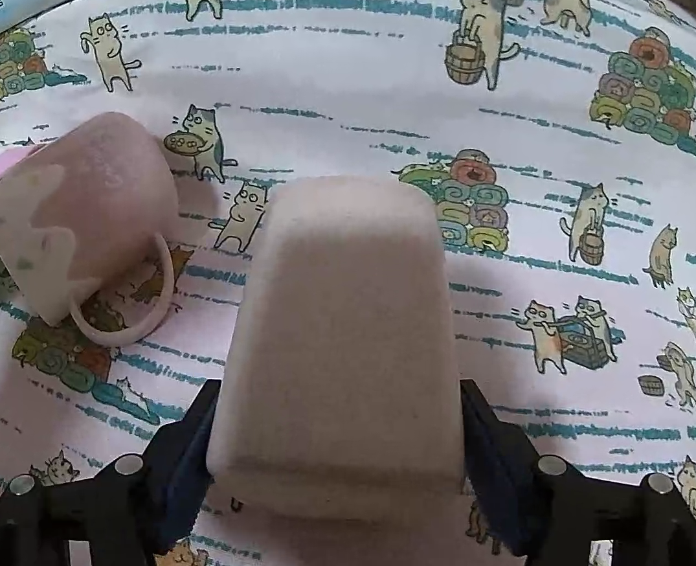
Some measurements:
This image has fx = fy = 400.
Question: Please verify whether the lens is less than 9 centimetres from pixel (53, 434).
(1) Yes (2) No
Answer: (2)

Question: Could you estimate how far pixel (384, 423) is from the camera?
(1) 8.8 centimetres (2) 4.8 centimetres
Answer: (1)

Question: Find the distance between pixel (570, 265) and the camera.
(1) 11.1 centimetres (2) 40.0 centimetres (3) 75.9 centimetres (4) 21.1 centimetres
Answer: (4)

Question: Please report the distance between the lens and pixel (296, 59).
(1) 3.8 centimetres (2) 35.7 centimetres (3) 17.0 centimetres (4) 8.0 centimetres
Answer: (3)

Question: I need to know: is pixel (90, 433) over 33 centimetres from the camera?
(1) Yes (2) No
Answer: (2)

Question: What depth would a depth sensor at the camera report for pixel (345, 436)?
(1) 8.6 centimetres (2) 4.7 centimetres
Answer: (1)

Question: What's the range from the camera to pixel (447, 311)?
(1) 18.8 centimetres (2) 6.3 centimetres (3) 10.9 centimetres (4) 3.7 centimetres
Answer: (3)

